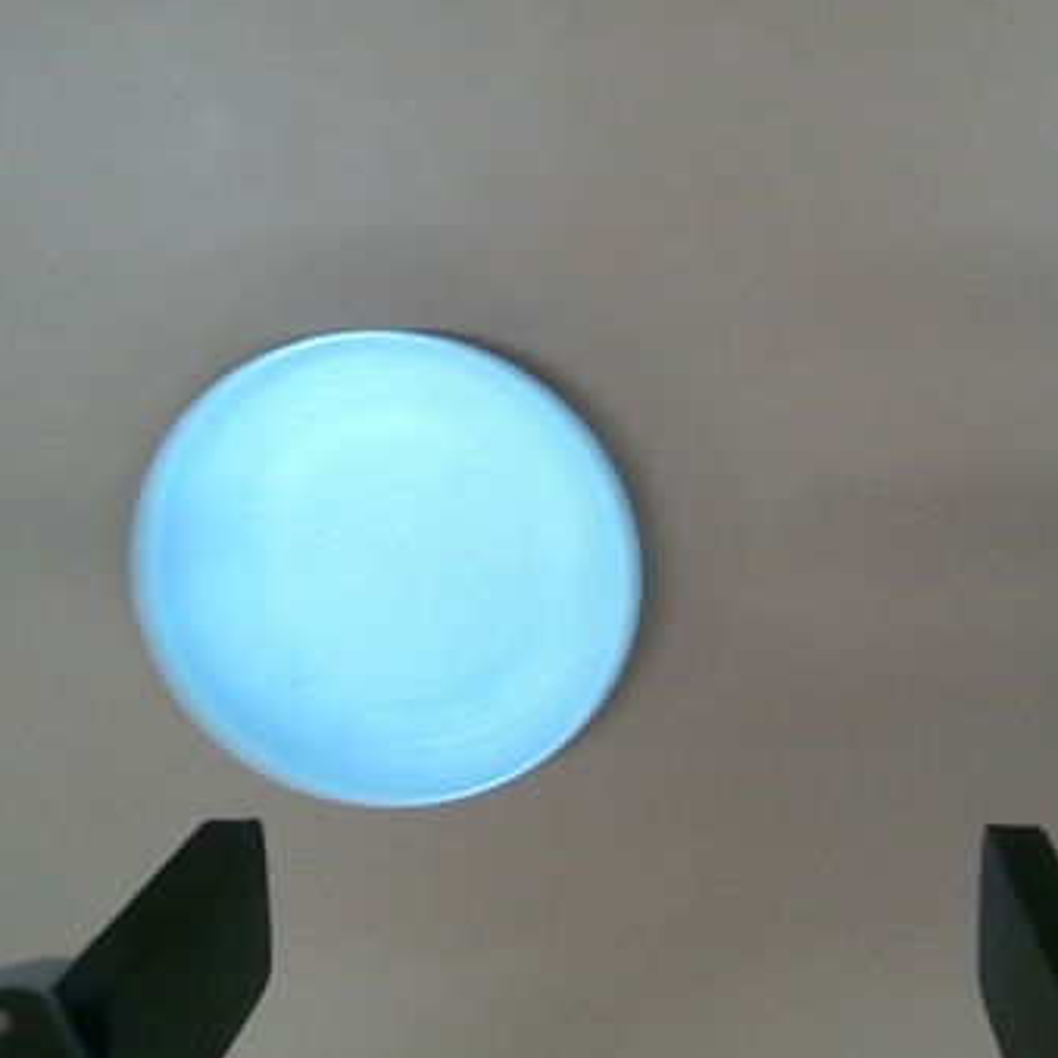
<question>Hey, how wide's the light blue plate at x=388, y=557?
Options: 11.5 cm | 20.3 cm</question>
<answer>20.3 cm</answer>
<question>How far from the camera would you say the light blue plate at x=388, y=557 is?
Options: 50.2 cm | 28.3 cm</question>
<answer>50.2 cm</answer>
